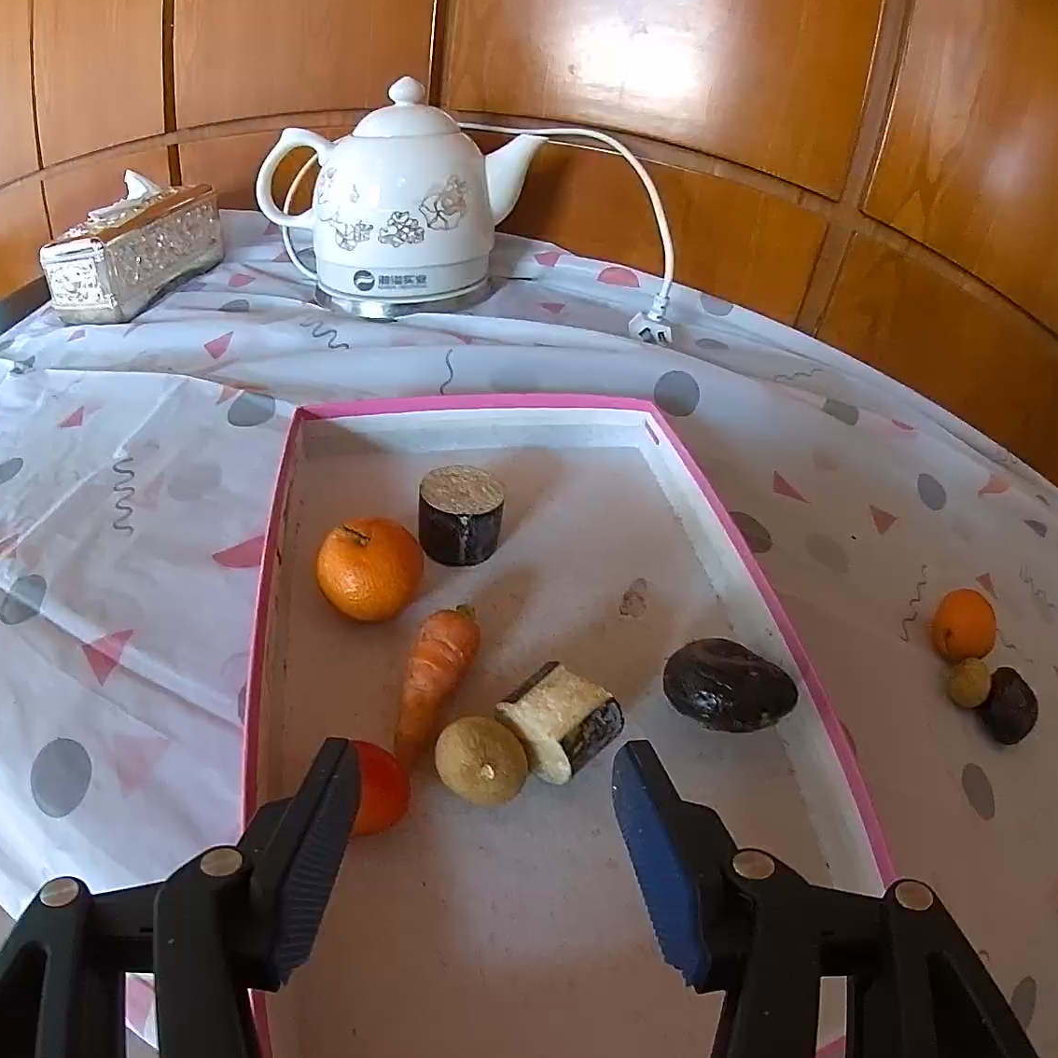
Query: Is the left half of the image free of the part of the pink-rimmed tray at (714, 508)?
Result: yes
Query: Which direction, right or left from the camera's perspective, does the white floral electric kettle travel if someone pushes it directly away from the dark oval fruit at (730, 686)?
Result: left
Query: Would a stick that only spans the distance from the camera to the small red-orange fruit at (382, 786) be long enough to touch the white floral electric kettle from the camera?
Result: no
Query: If you packed items into a bag while scanning the picture left to right, would the dark oval fruit at (730, 686) go in after the small yellowish fruit at (967, 683)?
Result: no
Query: Which of the dark cylinder at (459, 513) or the white floral electric kettle could the wrist camera touch with a shorter straight move?
Result: the dark cylinder
Query: Should I tell someone to clear more table space for the yellowish round fruit at (480, 760) than for the tissue box at (135, 252)?
Result: no
